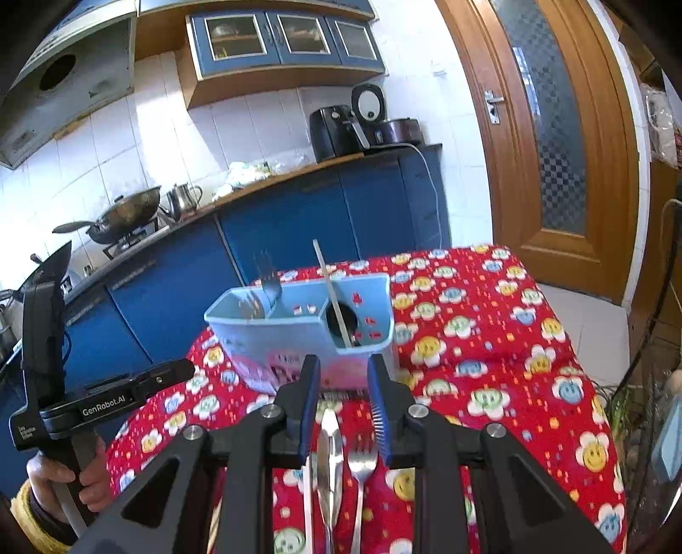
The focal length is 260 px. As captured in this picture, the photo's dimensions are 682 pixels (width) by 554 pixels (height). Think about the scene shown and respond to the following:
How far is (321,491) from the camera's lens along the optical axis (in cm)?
16.7

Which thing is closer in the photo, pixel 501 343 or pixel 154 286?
pixel 501 343

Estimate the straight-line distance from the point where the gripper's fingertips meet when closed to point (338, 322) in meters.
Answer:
0.130

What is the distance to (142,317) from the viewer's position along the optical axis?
1.896 ft

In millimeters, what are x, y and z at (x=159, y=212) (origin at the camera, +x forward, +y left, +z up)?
(902, 802, 365)

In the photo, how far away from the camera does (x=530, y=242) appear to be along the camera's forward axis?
1.107m

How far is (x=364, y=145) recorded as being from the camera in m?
1.047

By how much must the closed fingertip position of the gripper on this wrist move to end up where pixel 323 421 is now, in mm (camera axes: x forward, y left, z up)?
(99, 18, -83)

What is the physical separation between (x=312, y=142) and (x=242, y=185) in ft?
2.143

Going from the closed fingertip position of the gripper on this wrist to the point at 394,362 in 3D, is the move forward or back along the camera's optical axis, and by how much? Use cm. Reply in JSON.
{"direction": "forward", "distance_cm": 11.2}

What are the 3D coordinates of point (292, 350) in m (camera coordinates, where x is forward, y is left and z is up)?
(0.230, 0.045, -0.049)

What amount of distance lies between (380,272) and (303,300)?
23.5cm

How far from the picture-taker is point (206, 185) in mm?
1029

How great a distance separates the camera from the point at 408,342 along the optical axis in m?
0.299

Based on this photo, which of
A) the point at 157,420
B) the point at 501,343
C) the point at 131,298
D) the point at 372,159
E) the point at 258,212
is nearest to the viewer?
the point at 501,343

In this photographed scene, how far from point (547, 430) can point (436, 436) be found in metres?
0.184

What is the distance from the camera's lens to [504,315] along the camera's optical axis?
0.284 m

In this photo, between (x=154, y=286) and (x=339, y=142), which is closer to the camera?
(x=154, y=286)

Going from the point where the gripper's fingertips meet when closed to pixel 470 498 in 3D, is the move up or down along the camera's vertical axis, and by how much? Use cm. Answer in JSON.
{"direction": "down", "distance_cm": 11.1}

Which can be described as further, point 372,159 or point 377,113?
point 377,113

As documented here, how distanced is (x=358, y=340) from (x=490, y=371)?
0.498ft

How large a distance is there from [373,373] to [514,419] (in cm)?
16.8

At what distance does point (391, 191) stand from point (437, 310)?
35.80 inches

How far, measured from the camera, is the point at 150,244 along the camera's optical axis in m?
0.547

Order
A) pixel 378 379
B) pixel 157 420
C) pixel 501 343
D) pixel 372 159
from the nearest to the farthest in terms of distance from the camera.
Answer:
pixel 378 379 < pixel 501 343 < pixel 157 420 < pixel 372 159

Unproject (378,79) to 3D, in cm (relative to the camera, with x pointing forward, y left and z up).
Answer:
(121.3, -22.9, 136.5)

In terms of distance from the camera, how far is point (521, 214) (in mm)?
1073
